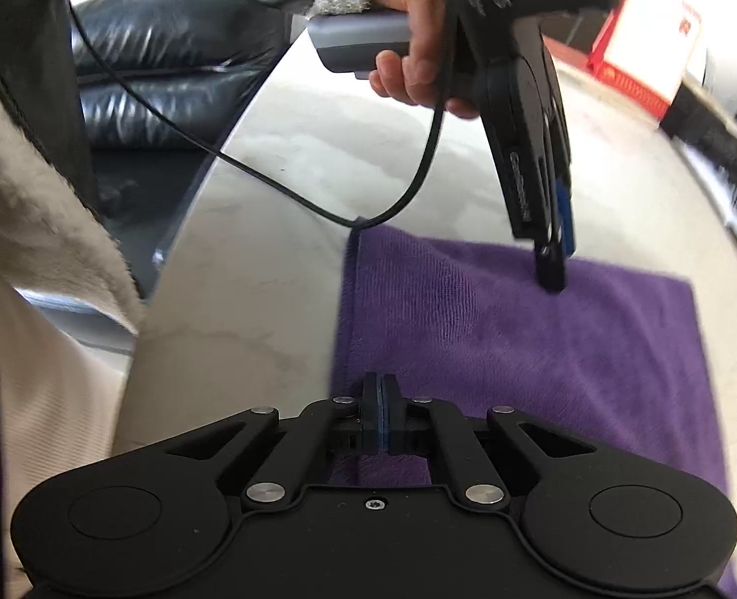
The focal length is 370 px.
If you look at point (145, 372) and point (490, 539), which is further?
point (145, 372)

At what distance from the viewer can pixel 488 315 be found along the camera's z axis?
0.192 meters

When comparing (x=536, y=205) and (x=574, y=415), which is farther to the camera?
(x=574, y=415)

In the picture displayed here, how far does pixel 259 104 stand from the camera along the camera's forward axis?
10.48 inches

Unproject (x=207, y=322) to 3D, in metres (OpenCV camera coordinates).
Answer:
(-0.080, 0.011, 0.171)

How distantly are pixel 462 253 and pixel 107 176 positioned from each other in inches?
39.00

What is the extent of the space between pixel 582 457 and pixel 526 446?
0.013 m

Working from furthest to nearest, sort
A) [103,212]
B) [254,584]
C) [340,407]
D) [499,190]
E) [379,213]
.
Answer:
[103,212] > [499,190] > [379,213] > [340,407] > [254,584]

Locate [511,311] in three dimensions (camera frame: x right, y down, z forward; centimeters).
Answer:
(8.0, 0.6, 19.6)

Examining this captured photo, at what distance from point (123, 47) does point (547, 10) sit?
3.259 feet

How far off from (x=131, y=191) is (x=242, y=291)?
2.693 feet

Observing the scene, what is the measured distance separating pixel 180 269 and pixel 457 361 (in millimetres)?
154

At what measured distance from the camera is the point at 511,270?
8.36 inches

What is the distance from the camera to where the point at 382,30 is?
14.6 centimetres

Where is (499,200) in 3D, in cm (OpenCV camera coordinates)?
(9.4, -7.2, 25.0)

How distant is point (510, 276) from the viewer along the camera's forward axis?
21.0 centimetres

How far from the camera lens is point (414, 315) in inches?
7.28

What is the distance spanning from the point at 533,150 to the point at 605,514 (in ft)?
0.419

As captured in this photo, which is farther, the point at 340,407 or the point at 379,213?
the point at 379,213

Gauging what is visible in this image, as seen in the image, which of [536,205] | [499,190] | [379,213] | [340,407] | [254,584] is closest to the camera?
[254,584]

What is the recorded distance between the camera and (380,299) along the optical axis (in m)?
0.187

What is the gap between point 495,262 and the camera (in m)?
0.213

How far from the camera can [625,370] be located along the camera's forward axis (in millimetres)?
189
